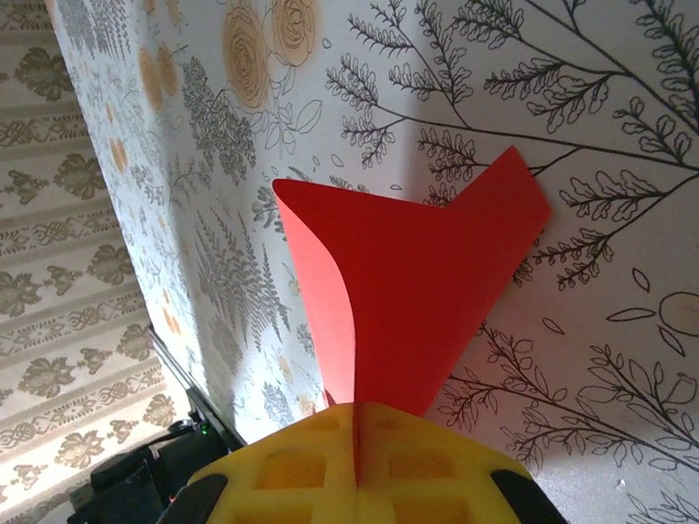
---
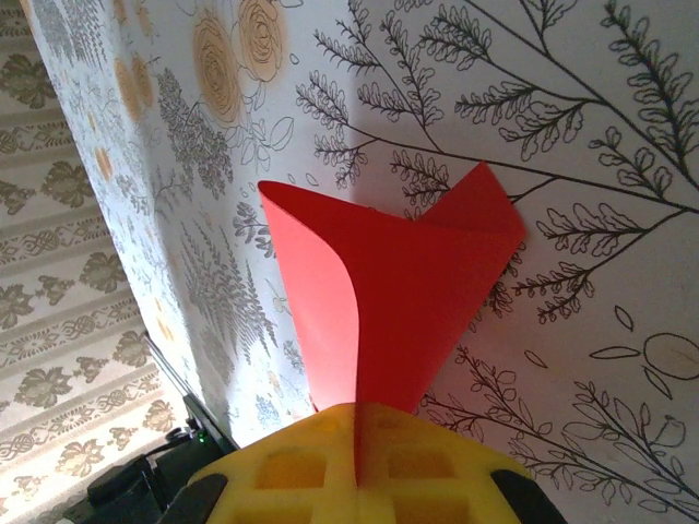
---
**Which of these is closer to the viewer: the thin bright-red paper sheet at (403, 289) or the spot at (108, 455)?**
the thin bright-red paper sheet at (403, 289)

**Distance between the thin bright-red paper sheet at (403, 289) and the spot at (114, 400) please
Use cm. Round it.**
77 centimetres

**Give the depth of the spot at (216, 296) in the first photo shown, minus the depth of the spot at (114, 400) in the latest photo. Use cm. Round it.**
-38 centimetres

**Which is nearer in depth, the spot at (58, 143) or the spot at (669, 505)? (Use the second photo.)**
the spot at (669, 505)

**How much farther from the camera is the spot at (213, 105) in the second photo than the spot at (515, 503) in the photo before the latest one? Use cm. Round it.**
13 centimetres

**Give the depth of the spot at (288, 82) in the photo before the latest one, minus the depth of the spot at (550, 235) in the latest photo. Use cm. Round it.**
7 centimetres

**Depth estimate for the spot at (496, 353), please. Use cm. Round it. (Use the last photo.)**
11 centimetres

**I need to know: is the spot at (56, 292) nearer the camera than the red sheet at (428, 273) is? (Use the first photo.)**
no

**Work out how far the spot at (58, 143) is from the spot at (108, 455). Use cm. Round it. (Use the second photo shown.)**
51 centimetres

